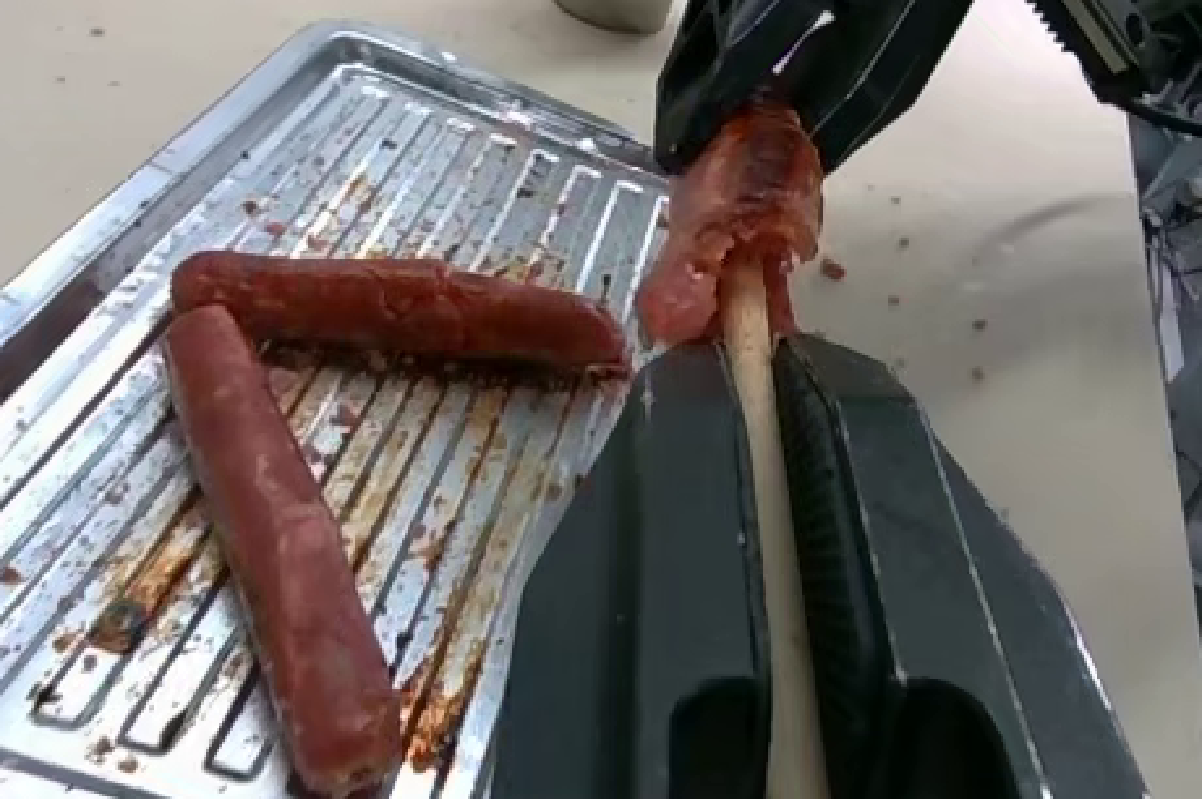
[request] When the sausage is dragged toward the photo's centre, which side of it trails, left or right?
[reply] left
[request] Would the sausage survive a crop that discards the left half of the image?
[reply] no
